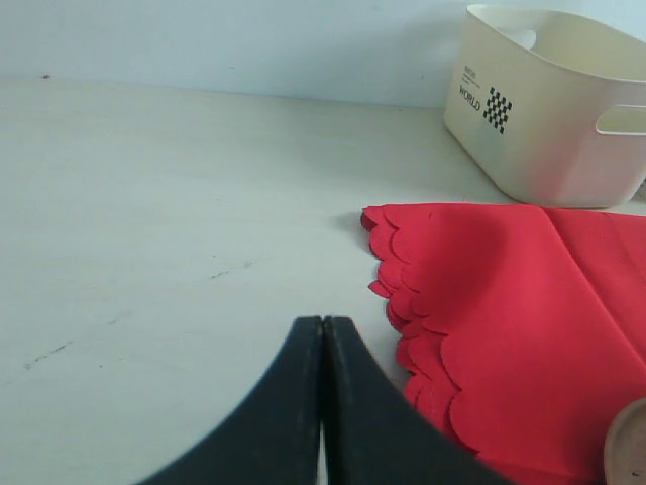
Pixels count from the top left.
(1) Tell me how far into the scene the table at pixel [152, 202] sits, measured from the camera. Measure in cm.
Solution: around 43.9 centimetres
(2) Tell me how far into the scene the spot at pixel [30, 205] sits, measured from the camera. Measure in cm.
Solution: around 41.7 centimetres
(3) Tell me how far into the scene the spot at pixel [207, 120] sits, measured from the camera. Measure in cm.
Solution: around 58.0 centimetres
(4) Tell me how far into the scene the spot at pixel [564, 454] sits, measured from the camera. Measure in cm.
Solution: around 28.0 centimetres
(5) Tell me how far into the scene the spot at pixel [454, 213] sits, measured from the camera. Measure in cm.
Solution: around 44.5 centimetres
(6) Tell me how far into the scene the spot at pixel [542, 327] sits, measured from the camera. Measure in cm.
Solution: around 35.1 centimetres
